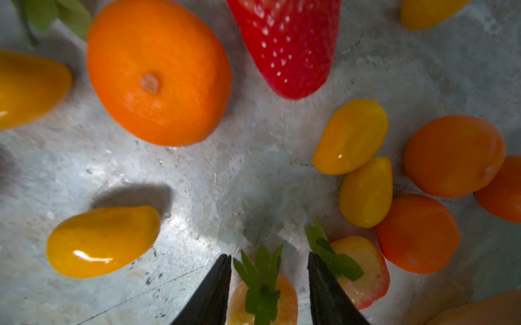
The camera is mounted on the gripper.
Which way and how far, horizontally and vertically, to line the fingers up with the tangerine at [158, 65]? Answer in a sentence.
The sideways and vertical offset from the gripper's axis to the tangerine at [158, 65] is 3.0 centimetres to the left and 8.7 centimetres up.
If I wanted my jaws lined up with the strawberry at [288, 29], how far would I slide sideways? Answer in a sentence.
The off-center distance of the strawberry at [288, 29] from the gripper centerline is 0.7 centimetres to the right.
What vertical jog, in the gripper's frame, puts the fingertips in line with the strawberry at [288, 29]? Answer in a sentence.
Aligning the fingers with the strawberry at [288, 29], as seen in the wrist camera, takes a vertical move of 9.7 centimetres up.
How far forward of the tool tip is the strawberry at [288, 29], along the tool axis? Answer in a sentence.
The strawberry at [288, 29] lies ahead of the gripper tips, along the gripper axis, by 0.7 centimetres.
